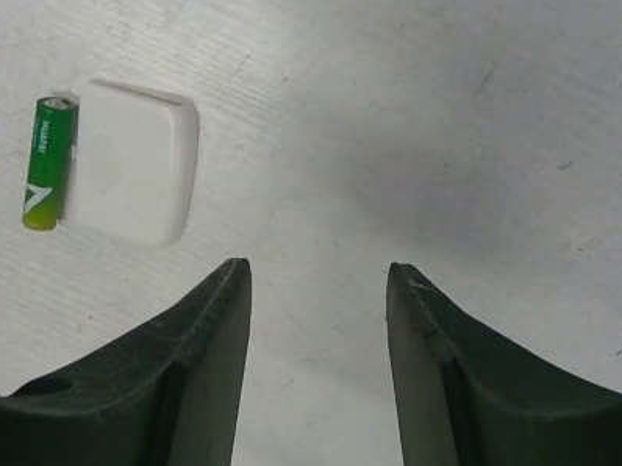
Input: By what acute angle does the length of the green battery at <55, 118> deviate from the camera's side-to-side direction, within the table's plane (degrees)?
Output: 74
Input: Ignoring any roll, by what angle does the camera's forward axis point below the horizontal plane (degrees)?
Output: 61
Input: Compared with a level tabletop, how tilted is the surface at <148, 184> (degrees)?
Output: 3
